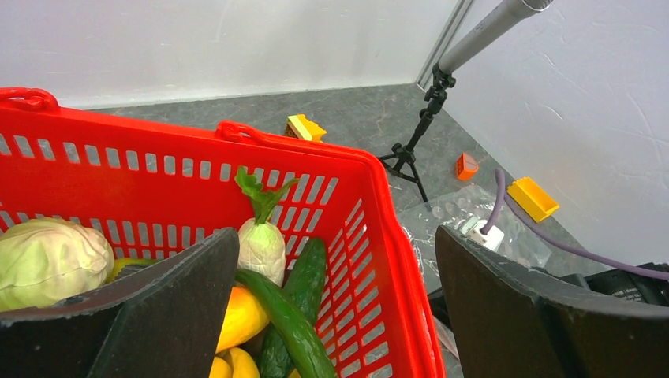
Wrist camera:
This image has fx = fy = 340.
the cucumber at 312,275 observed depth: 0.37 meters.
camera-to-turnip at 263,249 distance: 0.35 meters.
farthest of the spot at pixel 396,147 and the cabbage at 46,260: The spot at pixel 396,147.
